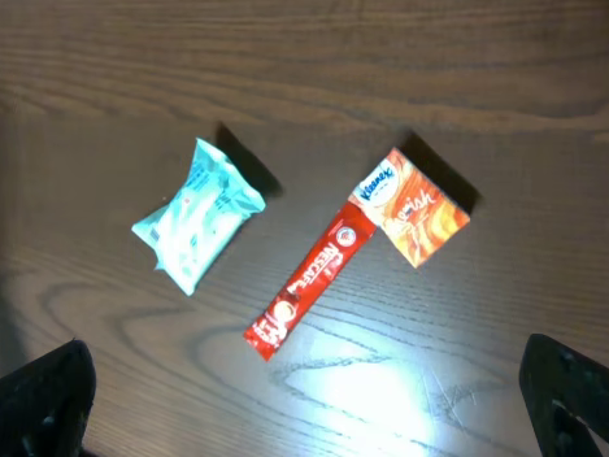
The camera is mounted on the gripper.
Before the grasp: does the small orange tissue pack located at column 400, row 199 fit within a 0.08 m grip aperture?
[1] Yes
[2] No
[1]
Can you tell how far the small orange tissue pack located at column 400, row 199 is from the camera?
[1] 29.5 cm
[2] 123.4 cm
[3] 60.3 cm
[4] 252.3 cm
[1]
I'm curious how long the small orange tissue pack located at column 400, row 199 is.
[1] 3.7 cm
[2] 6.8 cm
[2]
